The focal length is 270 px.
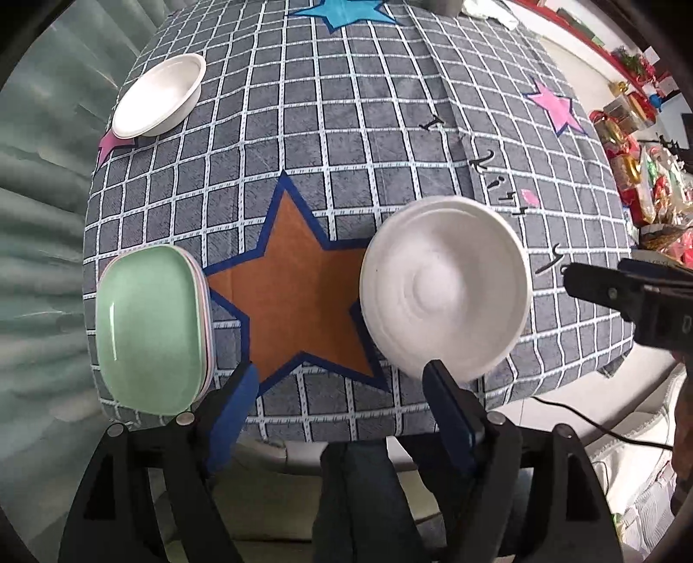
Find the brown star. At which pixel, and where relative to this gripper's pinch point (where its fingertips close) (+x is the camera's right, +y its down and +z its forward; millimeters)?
[299,299], offset (-37, -28, 93)

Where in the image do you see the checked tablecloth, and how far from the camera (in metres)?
(347, 143), 0.232 metres

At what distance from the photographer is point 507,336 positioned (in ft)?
0.61

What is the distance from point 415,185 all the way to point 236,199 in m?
0.17

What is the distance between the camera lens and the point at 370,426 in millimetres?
219

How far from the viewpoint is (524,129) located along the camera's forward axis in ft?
0.81

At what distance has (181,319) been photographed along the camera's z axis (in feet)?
0.63

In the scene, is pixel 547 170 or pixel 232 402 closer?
pixel 232 402

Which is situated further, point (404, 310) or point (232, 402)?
point (404, 310)

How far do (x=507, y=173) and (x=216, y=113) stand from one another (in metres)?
0.34

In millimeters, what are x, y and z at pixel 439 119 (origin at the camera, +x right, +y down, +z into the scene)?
(107, -192, 237)

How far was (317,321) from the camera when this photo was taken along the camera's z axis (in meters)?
0.22

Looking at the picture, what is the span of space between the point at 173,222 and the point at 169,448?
23.3cm

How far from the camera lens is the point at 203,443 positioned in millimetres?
63

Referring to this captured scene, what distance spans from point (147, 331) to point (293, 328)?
5.41 inches

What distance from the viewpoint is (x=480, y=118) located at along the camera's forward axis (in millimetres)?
242

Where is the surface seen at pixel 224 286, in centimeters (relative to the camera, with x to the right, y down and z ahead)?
(-10.6, -0.4, 22.0)

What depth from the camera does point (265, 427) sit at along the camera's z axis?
21.5 cm

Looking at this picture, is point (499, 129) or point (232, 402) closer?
point (232, 402)
